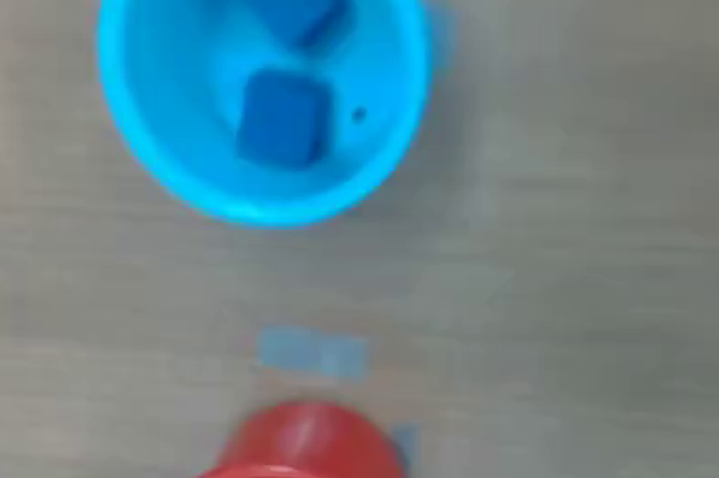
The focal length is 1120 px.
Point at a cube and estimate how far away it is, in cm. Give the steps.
Position in the image: (285, 105)
Edges: (278, 164), (292, 73)
Apparent size = √((292 - 278)² + (164 - 73)²) = 92 px
Physical size ≈ 3.2 cm
Depth = focal length · physical size / apparent size = 1120 · 3.2 / 92 = 39.0 cm
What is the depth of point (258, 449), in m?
0.413
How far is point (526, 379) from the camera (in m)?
0.449
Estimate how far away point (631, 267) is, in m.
0.426
